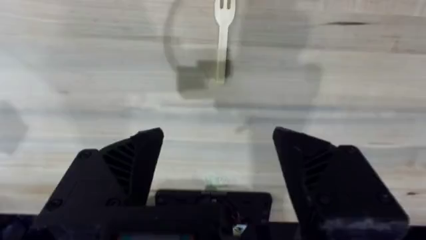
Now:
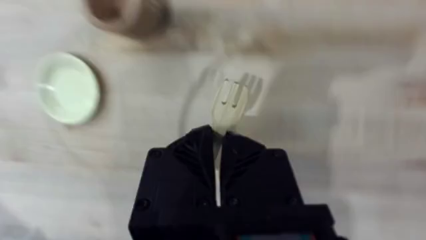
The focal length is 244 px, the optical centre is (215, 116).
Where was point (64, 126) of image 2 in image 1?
out of view
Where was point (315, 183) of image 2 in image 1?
[257, 45]
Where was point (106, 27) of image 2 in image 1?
out of view
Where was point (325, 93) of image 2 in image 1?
out of view
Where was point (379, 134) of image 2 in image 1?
out of view
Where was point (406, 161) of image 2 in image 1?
[330, 21]
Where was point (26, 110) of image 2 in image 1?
out of view
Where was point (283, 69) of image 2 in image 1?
out of view
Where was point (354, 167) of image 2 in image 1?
[290, 28]
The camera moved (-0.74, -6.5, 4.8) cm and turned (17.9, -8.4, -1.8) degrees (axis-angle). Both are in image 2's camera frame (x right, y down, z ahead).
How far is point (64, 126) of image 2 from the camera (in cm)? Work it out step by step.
In image 1: out of view, so can't triangulate
Depth ≈ 30.4 cm
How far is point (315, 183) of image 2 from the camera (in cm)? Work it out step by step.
In image 1: (257, 45)
Lens distortion: small
Corrected for the turn = (257, 45) rotated by (-17.9, 8.4, 1.8) degrees = (294, 124)
Shift in y = 124 − 183 = -59 px
Pixels from centre = 124 − 116 = 8 px
Depth = (focal length × move down − pixels from centre × move ahead) / shift = (244 × (-6.5) − 8 × 4.8) / (-59) = (-1586 − 38.4) / (-59) = -1624.4 / (-59) = 27.5 cm
